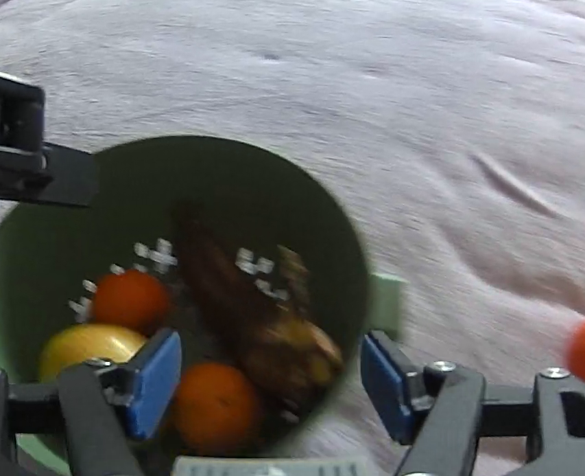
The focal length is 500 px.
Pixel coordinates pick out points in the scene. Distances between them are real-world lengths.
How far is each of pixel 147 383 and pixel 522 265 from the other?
0.978ft

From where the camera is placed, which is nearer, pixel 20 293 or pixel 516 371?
pixel 20 293

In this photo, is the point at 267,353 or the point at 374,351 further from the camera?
the point at 267,353

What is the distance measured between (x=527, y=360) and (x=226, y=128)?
0.946 ft

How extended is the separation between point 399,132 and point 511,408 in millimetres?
360

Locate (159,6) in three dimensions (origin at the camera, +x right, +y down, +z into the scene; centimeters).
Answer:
(-16.4, -28.7, 58.0)

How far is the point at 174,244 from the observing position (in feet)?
1.043

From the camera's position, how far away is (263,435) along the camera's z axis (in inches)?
9.66

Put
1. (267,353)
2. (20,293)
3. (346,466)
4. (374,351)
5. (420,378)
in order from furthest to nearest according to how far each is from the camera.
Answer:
(20,293)
(267,353)
(374,351)
(420,378)
(346,466)

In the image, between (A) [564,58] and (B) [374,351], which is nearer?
(B) [374,351]

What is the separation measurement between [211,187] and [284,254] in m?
0.059

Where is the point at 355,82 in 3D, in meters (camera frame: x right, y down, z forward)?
(0.061, -0.148, 0.475)

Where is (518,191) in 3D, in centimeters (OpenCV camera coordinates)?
(17.9, -3.6, 38.0)

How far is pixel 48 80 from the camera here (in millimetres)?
461

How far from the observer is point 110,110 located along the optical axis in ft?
1.406

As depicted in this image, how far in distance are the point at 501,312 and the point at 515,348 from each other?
0.091ft

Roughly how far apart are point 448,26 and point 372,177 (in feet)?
1.024

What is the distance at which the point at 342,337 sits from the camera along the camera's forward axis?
23.7 centimetres

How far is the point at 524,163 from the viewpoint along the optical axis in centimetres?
40.4

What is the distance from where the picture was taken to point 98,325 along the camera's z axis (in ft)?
0.784

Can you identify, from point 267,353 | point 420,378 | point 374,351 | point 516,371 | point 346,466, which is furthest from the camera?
point 516,371

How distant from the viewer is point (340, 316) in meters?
0.251

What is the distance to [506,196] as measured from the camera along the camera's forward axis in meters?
0.376
